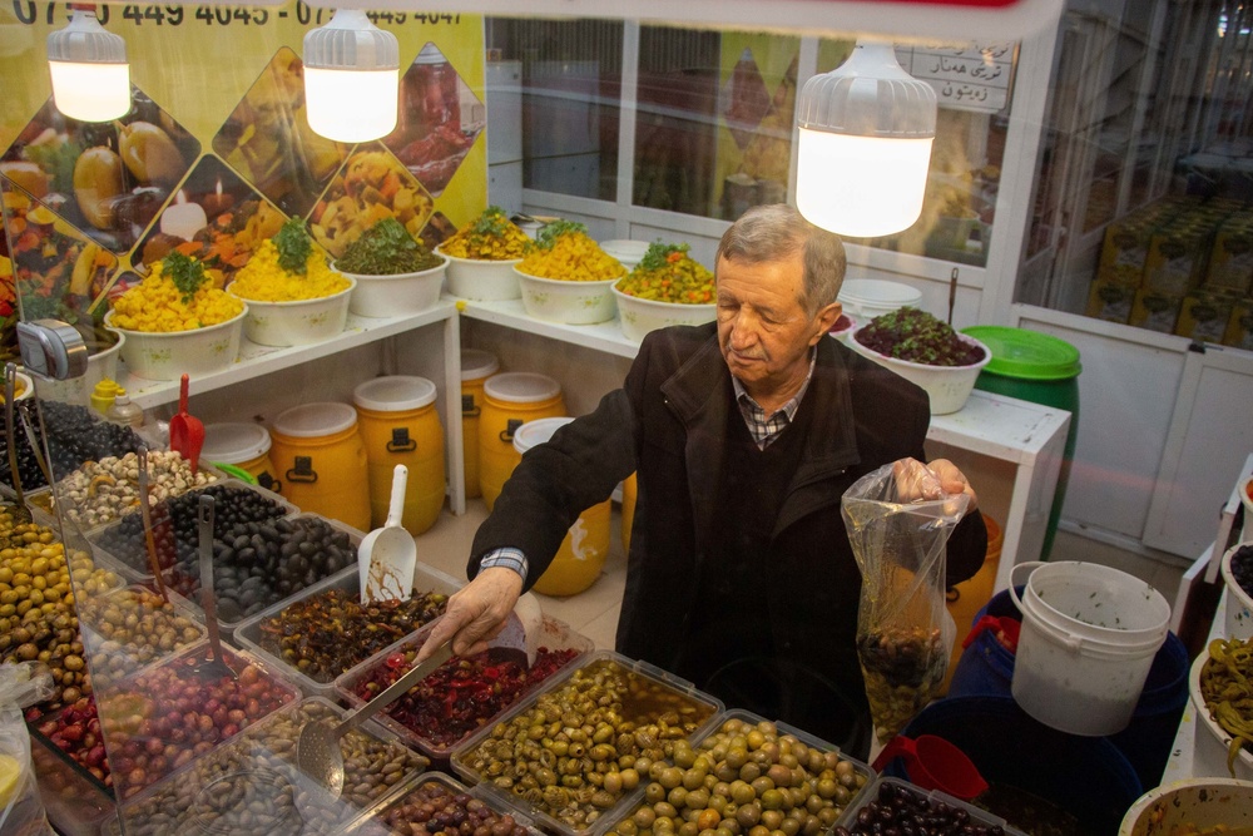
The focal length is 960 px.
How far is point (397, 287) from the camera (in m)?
2.69
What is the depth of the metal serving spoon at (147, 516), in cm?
145.4
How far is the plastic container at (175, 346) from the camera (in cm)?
252.1
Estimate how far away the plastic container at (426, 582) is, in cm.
163.1
